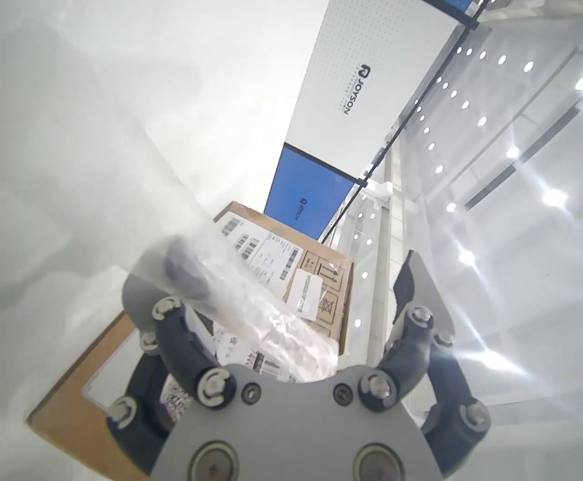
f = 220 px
estimated 3D distance, the box @ (319, 264) to the surface at (360, 146)	2215 mm
greater camera distance (the surface at (100, 428), the box @ (319, 264))	the box @ (319, 264)
distance camera to the surface at (171, 400)	130 mm
